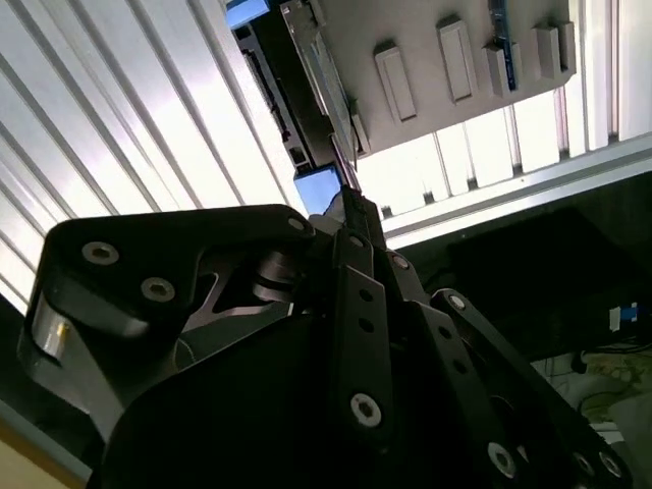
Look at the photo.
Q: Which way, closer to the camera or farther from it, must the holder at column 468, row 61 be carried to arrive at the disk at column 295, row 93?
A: closer
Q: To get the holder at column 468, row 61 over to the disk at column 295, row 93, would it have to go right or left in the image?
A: left
